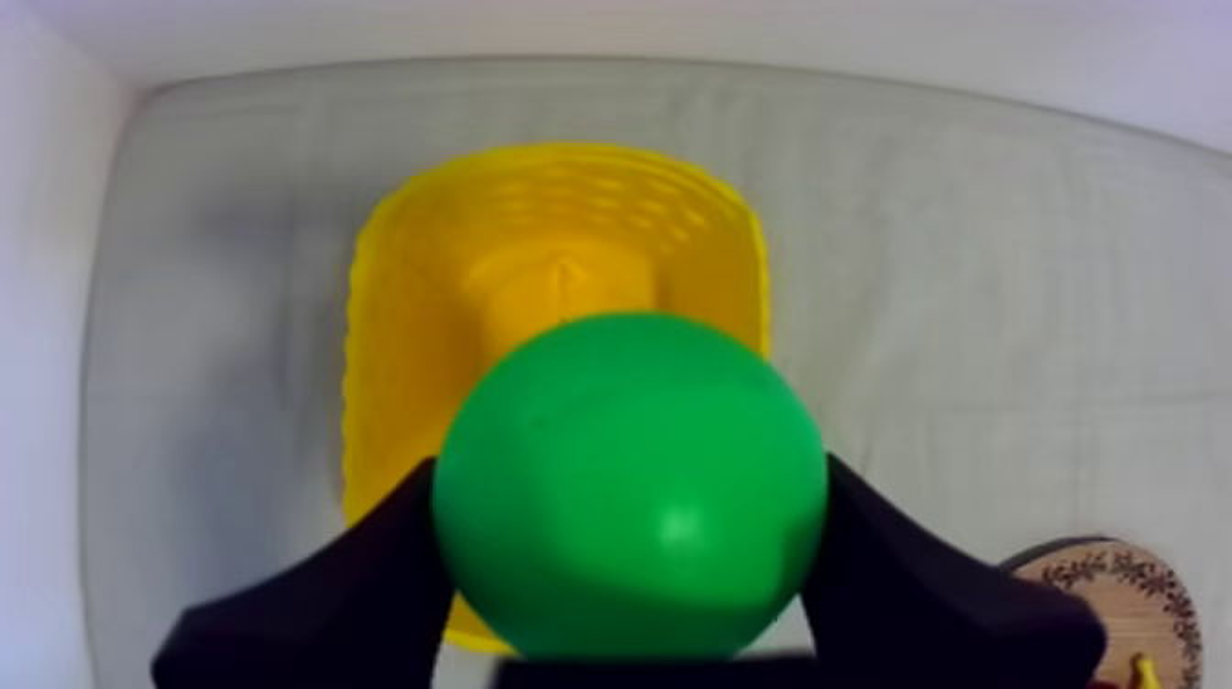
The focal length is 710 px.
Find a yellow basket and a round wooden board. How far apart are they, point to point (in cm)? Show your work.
Yellow basket: pixel (541, 235), depth ≈ 39.8 cm
Round wooden board: pixel (1097, 568), depth ≈ 39.3 cm
Gap across the image ≈ 43.6 cm
Depth gap = 39.8 - 39.3 = 0.5 cm
Total distance = √(gap across the image² + depth gap²) = √(43.6² + 0.5²) = 43.6 cm
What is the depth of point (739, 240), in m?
0.322
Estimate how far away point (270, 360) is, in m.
0.402
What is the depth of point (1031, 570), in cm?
39.3
